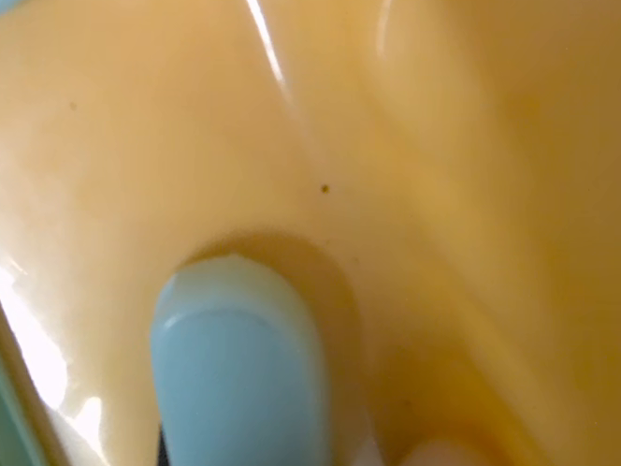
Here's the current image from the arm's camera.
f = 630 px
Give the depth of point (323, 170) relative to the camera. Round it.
approx. 8 centimeters

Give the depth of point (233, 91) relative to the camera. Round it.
approx. 8 centimeters

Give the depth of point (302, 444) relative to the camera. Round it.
approx. 8 centimeters

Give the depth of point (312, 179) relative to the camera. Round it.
approx. 8 centimeters

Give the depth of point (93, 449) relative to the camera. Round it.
approx. 9 centimeters

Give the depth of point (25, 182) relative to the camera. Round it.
approx. 7 centimeters

